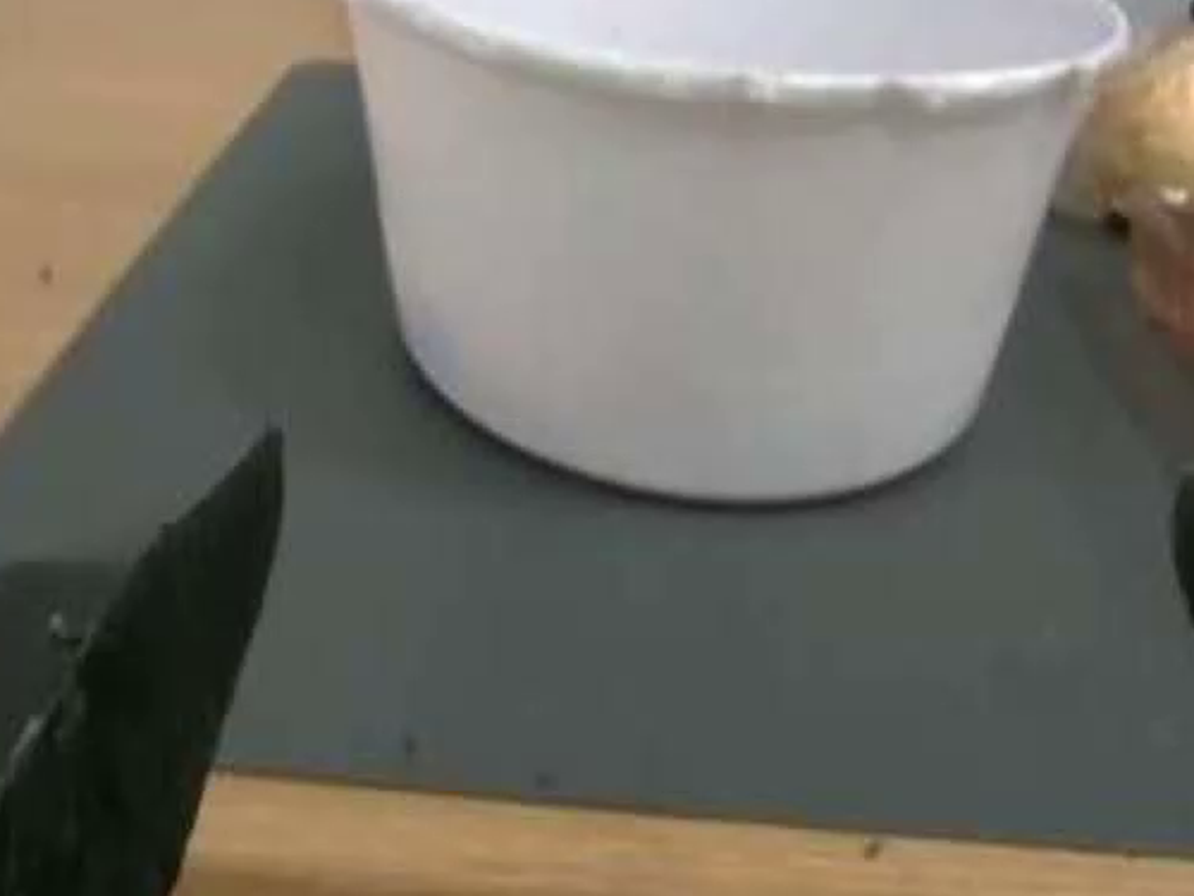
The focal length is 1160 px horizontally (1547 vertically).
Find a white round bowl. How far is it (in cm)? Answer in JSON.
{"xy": [719, 137], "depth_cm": 25.0}
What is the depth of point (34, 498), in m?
0.284
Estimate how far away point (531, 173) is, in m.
0.266
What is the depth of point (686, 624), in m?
0.273
